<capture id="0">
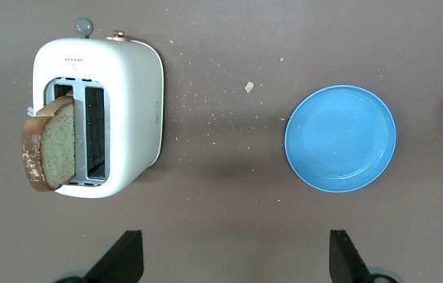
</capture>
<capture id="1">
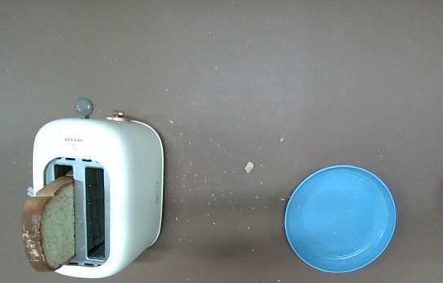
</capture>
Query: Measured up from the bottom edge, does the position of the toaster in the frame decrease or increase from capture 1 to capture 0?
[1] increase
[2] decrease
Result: 1
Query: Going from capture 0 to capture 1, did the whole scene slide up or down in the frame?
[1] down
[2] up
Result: 1
